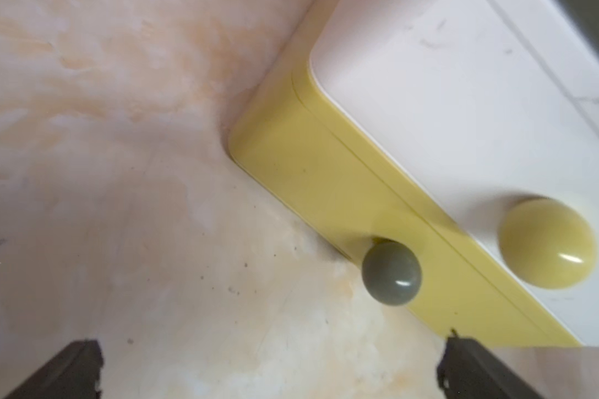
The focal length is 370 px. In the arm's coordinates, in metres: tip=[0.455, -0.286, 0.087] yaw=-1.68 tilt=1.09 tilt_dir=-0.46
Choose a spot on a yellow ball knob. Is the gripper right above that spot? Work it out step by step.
Yellow ball knob: at (549, 250)
Spot straight below the gripper: (170, 363)
Gap right in the picture: about 0.085 m
Gap up in the picture: about 0.029 m
Picture right, in the arm's axes = (cos(yaw), sin(yaw)) = (cos(-1.68), sin(-1.68)) = (-0.109, -0.994)
Picture up, in the arm's axes = (-sin(yaw), cos(yaw)) = (0.994, -0.109)
Move = gap right * picture right + gap up * picture up = 0.085 * (-0.109, -0.994) + 0.029 * (0.994, -0.109) = (0.020, -0.088) m
New position = tip + move = (0.455, -0.286) + (0.020, -0.088) = (0.475, -0.374) m
Distance to move = sqrt(0.020^2 + (-0.088)^2) = 0.090 m
Lined up (within 0.02 m)? 0.090 >= 0.02, so no
